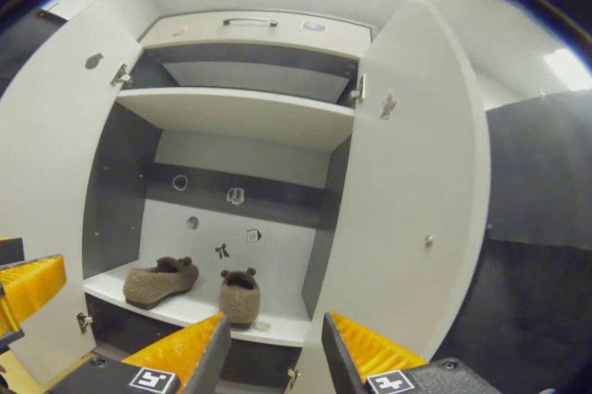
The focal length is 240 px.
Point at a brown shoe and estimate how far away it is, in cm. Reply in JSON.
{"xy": [240, 317], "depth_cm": 38.8}
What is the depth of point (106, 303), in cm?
45.2
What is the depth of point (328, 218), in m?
0.520
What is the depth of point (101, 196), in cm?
42.8
